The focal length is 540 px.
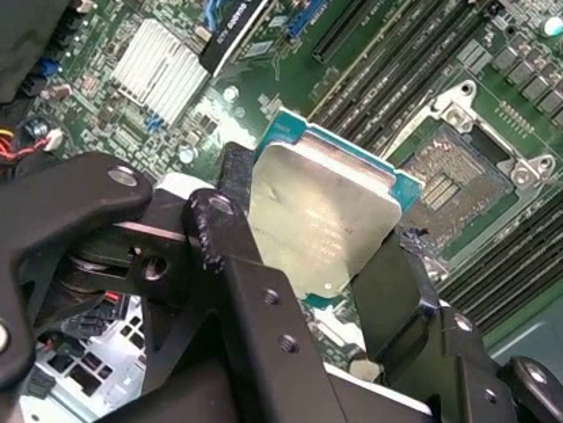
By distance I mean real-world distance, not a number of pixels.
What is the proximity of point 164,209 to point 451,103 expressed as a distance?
0.20 metres

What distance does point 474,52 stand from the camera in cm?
26.7

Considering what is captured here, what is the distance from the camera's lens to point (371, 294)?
0.15 metres

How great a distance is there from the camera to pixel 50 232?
0.267ft

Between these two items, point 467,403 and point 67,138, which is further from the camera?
point 67,138

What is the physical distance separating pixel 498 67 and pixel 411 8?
5.1cm

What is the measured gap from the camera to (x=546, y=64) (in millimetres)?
260

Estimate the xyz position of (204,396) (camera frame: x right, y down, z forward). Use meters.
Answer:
(-0.010, 0.025, 0.071)

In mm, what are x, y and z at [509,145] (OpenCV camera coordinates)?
(116, -33, 276)

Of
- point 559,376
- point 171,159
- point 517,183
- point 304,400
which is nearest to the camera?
point 304,400

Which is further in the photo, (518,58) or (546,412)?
(518,58)

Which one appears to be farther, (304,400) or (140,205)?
(140,205)

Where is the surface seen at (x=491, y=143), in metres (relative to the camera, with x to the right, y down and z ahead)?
(0.108, -0.035, 0.278)

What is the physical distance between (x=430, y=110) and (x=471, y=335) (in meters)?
0.18

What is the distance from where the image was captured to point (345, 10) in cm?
27.5

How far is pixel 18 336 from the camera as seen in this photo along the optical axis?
0.205 feet

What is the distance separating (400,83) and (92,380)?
9.58 inches

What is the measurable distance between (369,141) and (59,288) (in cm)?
21.7

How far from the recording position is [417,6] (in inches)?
10.49

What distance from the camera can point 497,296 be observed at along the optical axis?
0.30 meters

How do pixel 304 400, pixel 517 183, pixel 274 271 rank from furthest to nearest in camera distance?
pixel 517 183
pixel 274 271
pixel 304 400

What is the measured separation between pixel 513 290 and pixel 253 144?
0.17 meters

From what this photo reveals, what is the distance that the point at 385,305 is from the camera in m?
0.14
